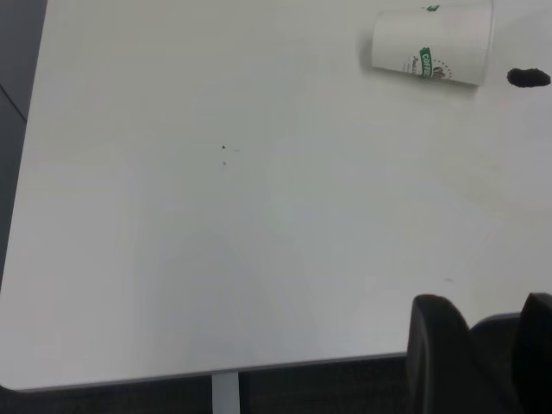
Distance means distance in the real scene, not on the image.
Between point (118, 211) and point (225, 28), what's the distance?
=> 26.4 cm.
How far from the camera would you say the table leg at pixel (226, 392) is?
=> 116.2 cm.
From where the camera stands, is the cup at pixel (432, 45) or point (225, 28) closer?
=> The cup at pixel (432, 45).
Is point (165, 245) more than 85 cm from where the picture was taken? Answer yes or no.
=> No.
